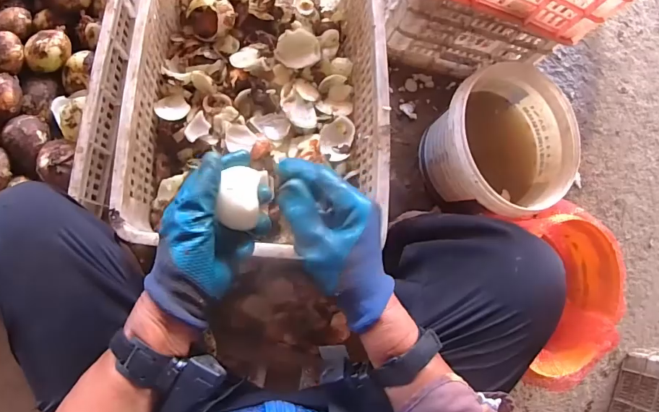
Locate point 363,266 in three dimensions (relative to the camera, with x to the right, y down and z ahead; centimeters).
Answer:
(2.8, 4.7, 34.6)

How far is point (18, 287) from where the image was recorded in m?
0.31

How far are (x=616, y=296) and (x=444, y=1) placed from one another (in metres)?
0.50

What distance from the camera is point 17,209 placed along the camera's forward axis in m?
0.31

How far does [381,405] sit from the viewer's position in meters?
0.36

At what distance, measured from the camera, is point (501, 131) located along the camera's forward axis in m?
0.70

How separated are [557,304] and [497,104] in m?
0.41

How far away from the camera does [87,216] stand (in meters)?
0.39

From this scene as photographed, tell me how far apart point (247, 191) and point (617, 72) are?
0.78 m

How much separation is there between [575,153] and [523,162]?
0.11 metres

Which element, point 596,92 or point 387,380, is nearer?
point 387,380

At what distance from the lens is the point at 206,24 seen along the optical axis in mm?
633

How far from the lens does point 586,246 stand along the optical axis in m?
0.60

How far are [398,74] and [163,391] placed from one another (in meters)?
0.67

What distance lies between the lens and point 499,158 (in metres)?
0.69

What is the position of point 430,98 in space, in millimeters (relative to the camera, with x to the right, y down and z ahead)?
(187, -189, 778)

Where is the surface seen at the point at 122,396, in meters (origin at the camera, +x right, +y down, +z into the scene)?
(-0.159, 0.159, 0.308)

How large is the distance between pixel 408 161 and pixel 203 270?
0.51 m

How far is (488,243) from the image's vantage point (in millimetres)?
443
